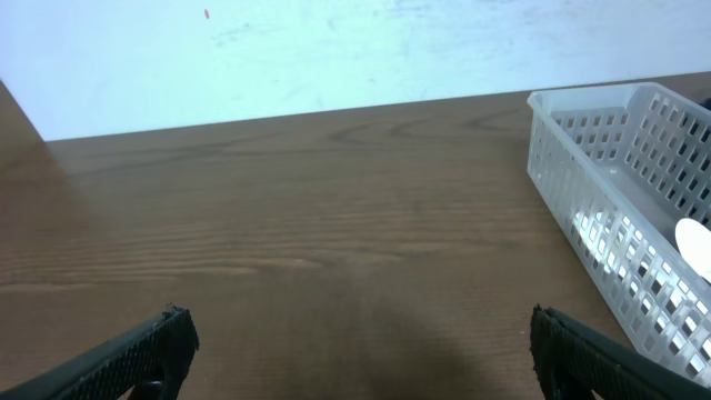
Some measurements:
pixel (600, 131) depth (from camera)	0.38 meters
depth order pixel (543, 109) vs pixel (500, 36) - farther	pixel (500, 36)
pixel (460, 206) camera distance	0.38 meters
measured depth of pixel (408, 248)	0.34 meters
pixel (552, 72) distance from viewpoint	0.58 meters
